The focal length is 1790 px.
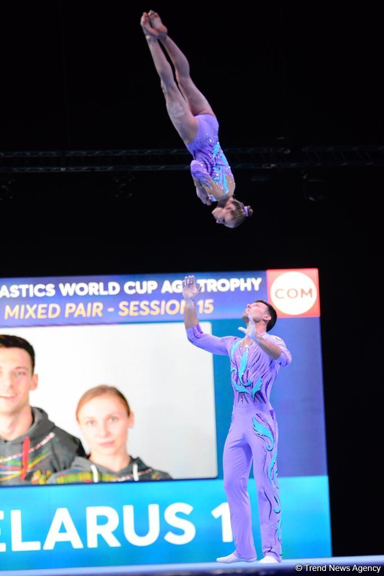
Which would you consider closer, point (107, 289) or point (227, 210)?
point (227, 210)

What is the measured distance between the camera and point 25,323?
1587 centimetres

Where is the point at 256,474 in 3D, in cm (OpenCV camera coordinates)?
(43, 123, 1177)

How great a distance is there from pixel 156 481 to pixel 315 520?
1.44 meters

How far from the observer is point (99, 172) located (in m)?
16.8

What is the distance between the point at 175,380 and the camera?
15.8 metres

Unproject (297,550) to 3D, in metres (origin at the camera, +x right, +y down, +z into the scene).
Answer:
(0.93, 2.30, 15.63)

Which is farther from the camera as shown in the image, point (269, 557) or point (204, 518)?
point (204, 518)

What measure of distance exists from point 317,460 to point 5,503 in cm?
278

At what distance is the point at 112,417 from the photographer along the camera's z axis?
15.6m

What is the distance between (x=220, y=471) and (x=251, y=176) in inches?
108

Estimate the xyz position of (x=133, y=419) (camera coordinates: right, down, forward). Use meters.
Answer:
(-0.51, 1.15, 15.67)

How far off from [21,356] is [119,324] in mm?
938

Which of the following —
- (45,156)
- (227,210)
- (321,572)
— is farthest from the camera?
(45,156)

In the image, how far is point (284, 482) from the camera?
1577 cm

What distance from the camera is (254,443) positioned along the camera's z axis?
463 inches

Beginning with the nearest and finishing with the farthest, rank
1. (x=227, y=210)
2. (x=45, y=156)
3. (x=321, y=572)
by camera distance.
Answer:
(x=321, y=572), (x=227, y=210), (x=45, y=156)

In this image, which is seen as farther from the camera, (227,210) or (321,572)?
(227,210)

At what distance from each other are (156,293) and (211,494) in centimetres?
191

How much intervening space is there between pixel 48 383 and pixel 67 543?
55.0 inches

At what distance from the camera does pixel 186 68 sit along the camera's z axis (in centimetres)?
1048

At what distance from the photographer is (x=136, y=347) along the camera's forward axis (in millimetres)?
15867

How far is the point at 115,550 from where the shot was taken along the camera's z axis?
15508 mm
